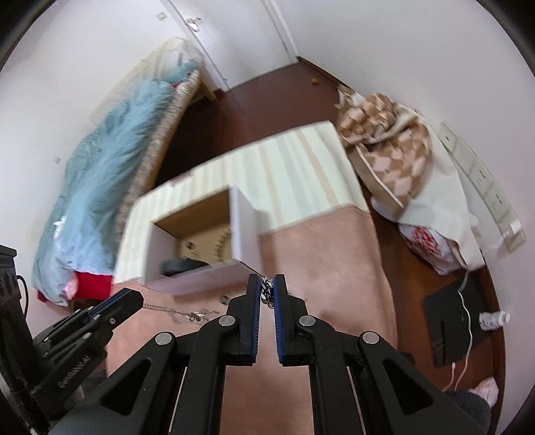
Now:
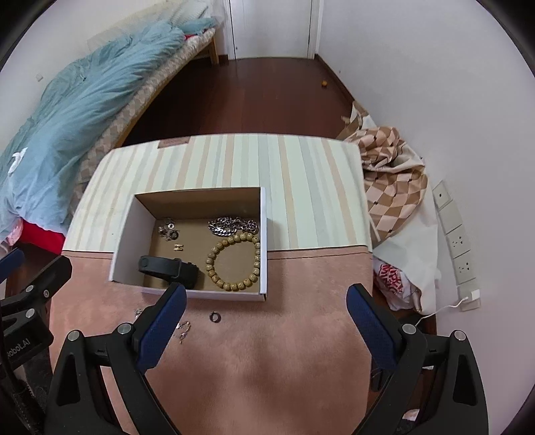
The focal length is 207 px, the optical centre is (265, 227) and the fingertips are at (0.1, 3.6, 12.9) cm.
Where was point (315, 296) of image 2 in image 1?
[306, 263]
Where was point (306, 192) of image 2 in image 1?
[286, 177]
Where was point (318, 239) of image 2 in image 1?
[300, 212]
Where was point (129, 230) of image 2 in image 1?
[154, 249]
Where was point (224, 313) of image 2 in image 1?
[229, 294]
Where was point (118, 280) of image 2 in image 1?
[150, 286]
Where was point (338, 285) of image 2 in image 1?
[326, 248]
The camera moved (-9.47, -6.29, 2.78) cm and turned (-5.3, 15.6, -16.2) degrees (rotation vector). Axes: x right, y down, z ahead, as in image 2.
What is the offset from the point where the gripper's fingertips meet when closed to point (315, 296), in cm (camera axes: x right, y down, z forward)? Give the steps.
In image 1: (306, 263)
Lens distortion: small
Without the rotation = (306, 263) rotated by (5.3, -15.6, 16.2) degrees = (241, 245)
Shift in x = 241 - 315 = -74 px
Pixels from centre = 241 - 265 = -24 px
Depth = (focal length * move right - pixels from centre * move ahead) / shift = (207 * (-9.47) - (-24) * 2.78) / (-74) = (-1960.29 - (-66.72)) / (-74) = -1893.57 / (-74) = 25.6 cm
Right of the camera ≈ 6.6 cm
Down from the camera ≈ 9.1 cm
From the fingertips = (right, down, depth) - fingertips = (6.6, 9.1, 25.6) - (0.1, 3.6, 12.9) = (6.5, 5.5, 12.7) cm
If I closed now, would that point be between the fingertips? no
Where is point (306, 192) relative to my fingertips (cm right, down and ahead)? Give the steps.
In image 1: (286, 177)
Lens distortion: small
Without the rotation = (286, 177) rotated by (5.3, -15.6, 16.2) degrees = (246, 156)
Shift in x = 246 - 306 = -60 px
Pixels from centre = 246 - 265 = -19 px
Depth = (focal length * move right - pixels from centre * move ahead) / shift = (207 * (-9.47) - (-19) * 2.78) / (-60) = (-1960.29 - (-52.82)) / (-60) = -1907.47 / (-60) = 31.8 cm
Right of the camera ≈ 6.4 cm
Down from the camera ≈ -5.6 cm
From the fingertips = (right, down, depth) - fingertips = (6.4, -5.6, 31.8) - (0.1, 3.6, 12.9) = (6.3, -9.2, 18.9) cm
If I closed now, would that point be between the fingertips? no
